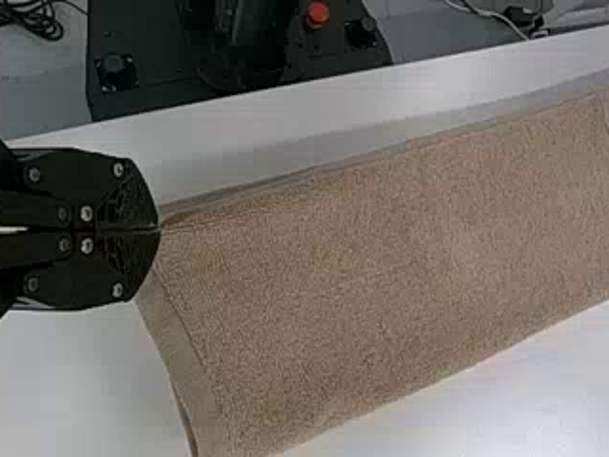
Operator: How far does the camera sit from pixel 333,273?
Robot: 29.8 centimeters.
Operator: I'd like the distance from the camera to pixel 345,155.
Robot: 29.8 centimeters.
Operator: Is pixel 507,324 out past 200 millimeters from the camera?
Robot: Yes.
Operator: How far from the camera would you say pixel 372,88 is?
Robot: 31.0 centimeters.
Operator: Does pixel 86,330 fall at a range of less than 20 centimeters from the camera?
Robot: No.
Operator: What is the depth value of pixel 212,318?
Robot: 27.4 centimeters.
